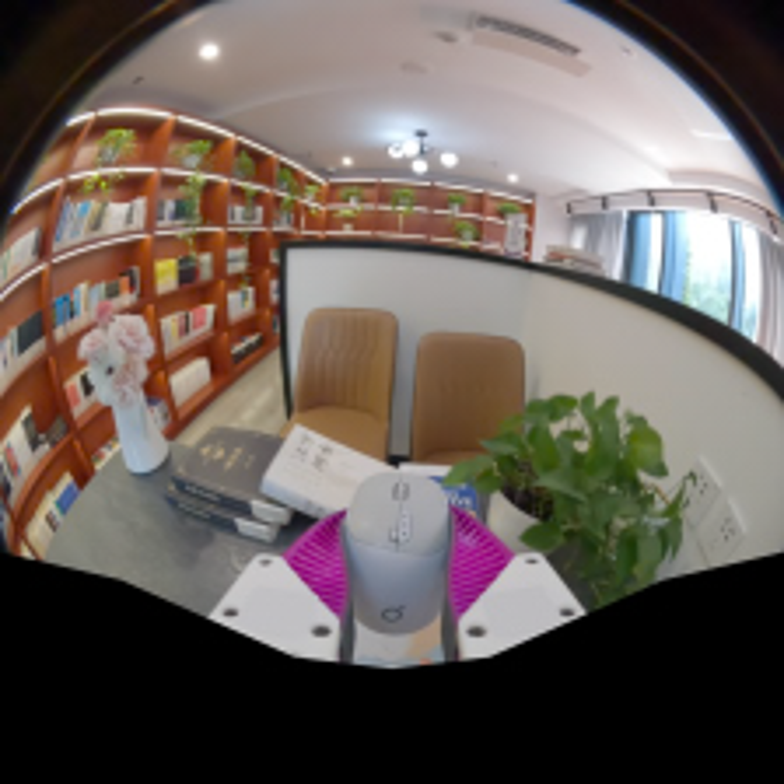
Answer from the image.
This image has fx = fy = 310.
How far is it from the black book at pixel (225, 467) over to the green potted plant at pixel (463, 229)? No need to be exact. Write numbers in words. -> four hundred forty-one centimetres
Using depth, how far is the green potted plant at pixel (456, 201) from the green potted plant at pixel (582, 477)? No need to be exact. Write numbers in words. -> four hundred fifty-five centimetres
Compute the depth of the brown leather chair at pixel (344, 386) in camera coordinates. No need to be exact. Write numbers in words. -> one hundred thirty-one centimetres
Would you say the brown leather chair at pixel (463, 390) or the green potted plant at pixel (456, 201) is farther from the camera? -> the green potted plant
